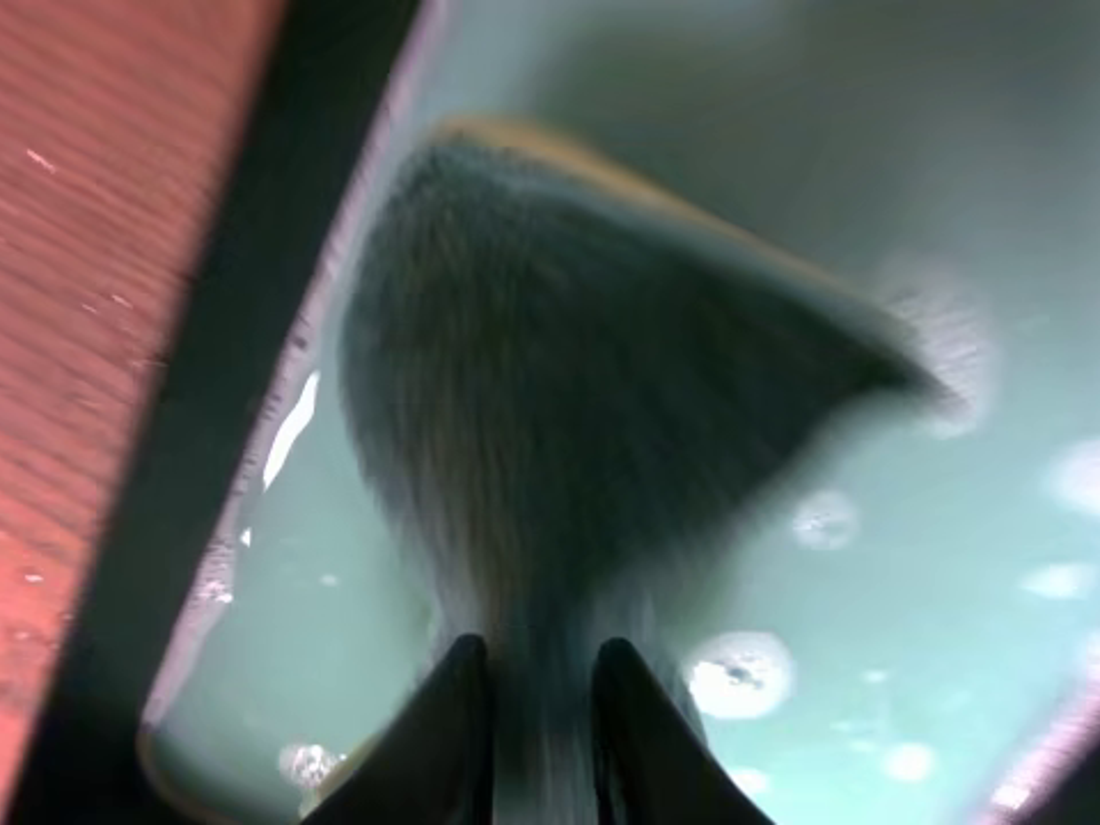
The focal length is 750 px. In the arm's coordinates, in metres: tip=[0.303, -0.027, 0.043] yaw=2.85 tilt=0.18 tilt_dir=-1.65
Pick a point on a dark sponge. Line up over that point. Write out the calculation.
Dark sponge: at (583, 393)
Spot straight below the gripper: (547, 513)
Error right in the picture ~ 0.006 m
Error up in the picture ~ 0.028 m
Picture right, in the arm's axes = (cos(yaw), sin(yaw)) = (cos(2.85), sin(2.85)) = (-0.958, 0.287)
Picture up, in the arm's axes = (-sin(yaw), cos(yaw)) = (-0.287, -0.958)
Move = error right * picture right + error up * picture up = 0.006 * (-0.958, 0.287) + 0.028 * (-0.287, -0.958) = (-0.014, -0.025) m
Target = tip + move = (0.303, -0.027) + (-0.014, -0.025) = (0.289, -0.052) m
Distance to move = sqrt((-0.014)**2 + (-0.025)**2) = 0.029 m
Lined up before the move (within 0.02 m)? 0.029 >= 0.02, so no
